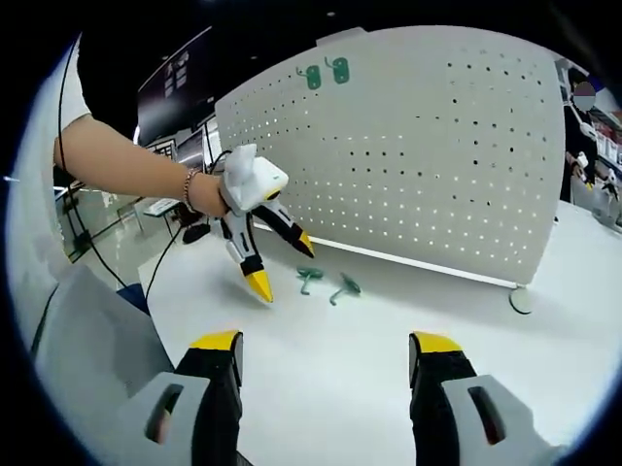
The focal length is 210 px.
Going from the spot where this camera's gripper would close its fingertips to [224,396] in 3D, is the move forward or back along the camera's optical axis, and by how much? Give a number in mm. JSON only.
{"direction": "back", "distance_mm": 68}

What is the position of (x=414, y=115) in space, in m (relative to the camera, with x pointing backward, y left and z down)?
(-0.212, -0.118, -0.160)

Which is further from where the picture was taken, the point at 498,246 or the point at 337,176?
the point at 337,176

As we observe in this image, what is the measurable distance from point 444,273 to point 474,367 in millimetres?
171

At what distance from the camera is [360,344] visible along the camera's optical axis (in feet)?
0.695

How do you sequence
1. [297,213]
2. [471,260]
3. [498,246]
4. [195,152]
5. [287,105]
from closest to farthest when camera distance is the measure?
1. [498,246]
2. [471,260]
3. [287,105]
4. [297,213]
5. [195,152]

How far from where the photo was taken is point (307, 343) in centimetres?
22.2

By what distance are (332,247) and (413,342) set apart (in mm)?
316

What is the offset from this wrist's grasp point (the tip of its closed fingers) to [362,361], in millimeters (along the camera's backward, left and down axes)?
(-63, -32, 77)

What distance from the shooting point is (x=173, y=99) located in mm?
515

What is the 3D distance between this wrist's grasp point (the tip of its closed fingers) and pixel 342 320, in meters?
0.130

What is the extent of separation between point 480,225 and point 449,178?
81 mm

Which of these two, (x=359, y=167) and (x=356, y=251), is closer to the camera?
(x=359, y=167)

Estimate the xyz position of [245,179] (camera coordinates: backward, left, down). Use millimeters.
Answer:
(-222, 91, -70)

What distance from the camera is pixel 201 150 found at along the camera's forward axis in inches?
26.42

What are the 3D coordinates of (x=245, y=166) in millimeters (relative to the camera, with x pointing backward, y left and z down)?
(-213, 88, -83)

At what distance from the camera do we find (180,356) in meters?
0.199

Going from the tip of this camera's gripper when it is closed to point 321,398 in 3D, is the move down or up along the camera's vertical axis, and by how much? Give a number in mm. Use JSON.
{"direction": "down", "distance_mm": 102}

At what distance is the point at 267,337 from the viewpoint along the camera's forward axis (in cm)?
23.4

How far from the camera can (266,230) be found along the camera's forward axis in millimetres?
518

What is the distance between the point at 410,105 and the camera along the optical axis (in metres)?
0.207

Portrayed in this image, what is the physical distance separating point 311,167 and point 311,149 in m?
0.034

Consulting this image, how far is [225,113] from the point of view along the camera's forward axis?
1.342 feet

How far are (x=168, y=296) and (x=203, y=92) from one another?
2.139 feet

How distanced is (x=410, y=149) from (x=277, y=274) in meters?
0.291

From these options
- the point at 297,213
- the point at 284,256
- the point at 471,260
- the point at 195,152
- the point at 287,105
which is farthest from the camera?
the point at 195,152

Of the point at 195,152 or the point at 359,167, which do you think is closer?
the point at 359,167
